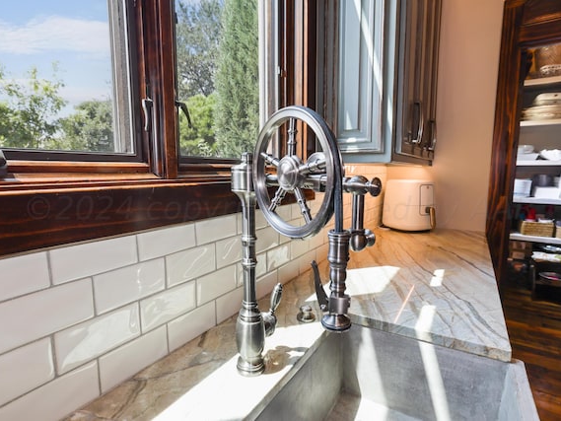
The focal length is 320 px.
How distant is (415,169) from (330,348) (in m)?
1.71

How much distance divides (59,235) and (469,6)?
2.45m

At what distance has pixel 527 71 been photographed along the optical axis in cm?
231

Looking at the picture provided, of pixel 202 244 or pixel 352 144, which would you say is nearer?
pixel 202 244

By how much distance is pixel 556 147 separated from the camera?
8.14ft

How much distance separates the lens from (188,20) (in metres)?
0.74

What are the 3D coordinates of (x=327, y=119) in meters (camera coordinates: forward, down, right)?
(1.17, -0.33, 0.17)

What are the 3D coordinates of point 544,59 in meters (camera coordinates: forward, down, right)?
(2.25, -1.05, 1.85)

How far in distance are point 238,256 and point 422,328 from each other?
47cm

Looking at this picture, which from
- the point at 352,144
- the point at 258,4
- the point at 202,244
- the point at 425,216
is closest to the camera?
the point at 202,244

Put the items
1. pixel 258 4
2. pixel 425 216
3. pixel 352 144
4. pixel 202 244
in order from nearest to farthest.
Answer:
pixel 202 244 → pixel 258 4 → pixel 352 144 → pixel 425 216

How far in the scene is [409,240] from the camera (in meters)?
1.71

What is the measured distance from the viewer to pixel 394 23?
109 cm

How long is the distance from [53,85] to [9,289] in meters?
0.33

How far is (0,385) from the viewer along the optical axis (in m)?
0.42

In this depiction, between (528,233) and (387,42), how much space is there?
2.08 metres

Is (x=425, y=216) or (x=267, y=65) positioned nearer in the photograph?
(x=267, y=65)

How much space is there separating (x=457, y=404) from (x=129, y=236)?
0.81m

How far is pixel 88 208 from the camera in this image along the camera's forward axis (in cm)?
48

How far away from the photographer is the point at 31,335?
1.44 feet

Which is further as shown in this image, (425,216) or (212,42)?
(425,216)

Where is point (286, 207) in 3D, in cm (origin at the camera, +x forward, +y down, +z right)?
(103, -1, 2)

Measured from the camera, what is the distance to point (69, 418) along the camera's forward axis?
48cm
